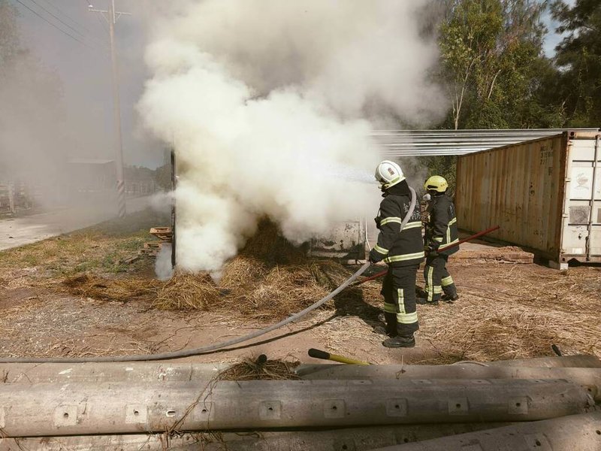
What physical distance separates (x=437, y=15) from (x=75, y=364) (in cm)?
1954

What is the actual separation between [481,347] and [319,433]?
2452 mm

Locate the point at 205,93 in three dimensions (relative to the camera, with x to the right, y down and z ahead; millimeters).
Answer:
(-1482, -2056, 6059)

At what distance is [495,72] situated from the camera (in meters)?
19.5

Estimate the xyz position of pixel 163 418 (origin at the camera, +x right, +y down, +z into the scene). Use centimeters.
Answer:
(-85, 119, 241)

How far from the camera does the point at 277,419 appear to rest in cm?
245

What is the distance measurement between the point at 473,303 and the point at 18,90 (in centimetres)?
2963

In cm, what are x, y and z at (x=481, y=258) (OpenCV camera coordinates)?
(392, 72, 839)

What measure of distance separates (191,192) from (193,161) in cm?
51

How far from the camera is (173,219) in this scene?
21.1 ft

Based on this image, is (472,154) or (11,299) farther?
(472,154)

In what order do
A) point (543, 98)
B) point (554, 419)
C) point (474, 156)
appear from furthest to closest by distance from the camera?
point (543, 98), point (474, 156), point (554, 419)

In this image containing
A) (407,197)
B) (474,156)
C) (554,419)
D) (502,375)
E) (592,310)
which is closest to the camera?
(554,419)

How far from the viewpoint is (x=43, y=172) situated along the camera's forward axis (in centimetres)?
2802

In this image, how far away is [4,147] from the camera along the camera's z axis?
2378 cm

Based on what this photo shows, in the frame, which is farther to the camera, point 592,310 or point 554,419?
point 592,310

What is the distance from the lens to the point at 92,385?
2547 mm

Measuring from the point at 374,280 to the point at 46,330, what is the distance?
4.87 metres

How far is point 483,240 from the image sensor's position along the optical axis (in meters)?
10.6

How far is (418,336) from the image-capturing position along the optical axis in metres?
4.52

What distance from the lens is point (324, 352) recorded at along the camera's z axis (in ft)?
10.5

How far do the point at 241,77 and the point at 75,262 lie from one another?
18.6ft

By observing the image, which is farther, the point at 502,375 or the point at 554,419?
the point at 502,375
